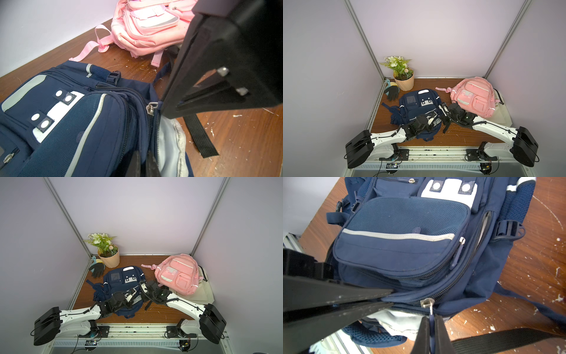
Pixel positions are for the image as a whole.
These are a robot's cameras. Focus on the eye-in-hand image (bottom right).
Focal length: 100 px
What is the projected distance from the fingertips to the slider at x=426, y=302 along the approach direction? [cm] around 1.4 centimetres
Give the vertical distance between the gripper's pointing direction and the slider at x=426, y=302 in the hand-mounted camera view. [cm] up 0.8 centimetres
